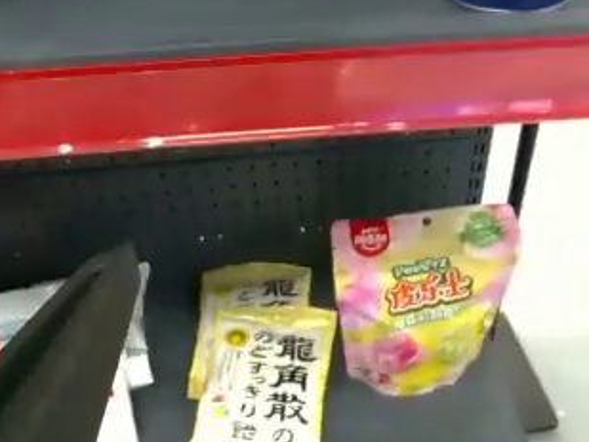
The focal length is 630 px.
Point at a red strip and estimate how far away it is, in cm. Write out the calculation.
Pixel: (290, 100)
Endpoints: (201, 60), (206, 143)
Apparent size = sqrt((206 - 201)^2 + (143 - 60)^2) = 83 px
Physical size: about 3.8 cm
Depth = focal length * physical size / apparent size = 630 * 3.8 / 83 = 28.8 cm
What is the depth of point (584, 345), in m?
1.346
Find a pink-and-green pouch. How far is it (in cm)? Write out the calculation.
Pixel: (426, 298)
Endpoints: (338, 312), (503, 292)
Apparent size = sqrt((503 - 338)^2 + (312 - 292)^2) = 166 px
Physical size: about 15.8 cm
Depth = focal length * physical size / apparent size = 630 * 15.8 / 166 = 60.0 cm
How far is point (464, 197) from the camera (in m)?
0.770
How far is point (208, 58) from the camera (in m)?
0.292
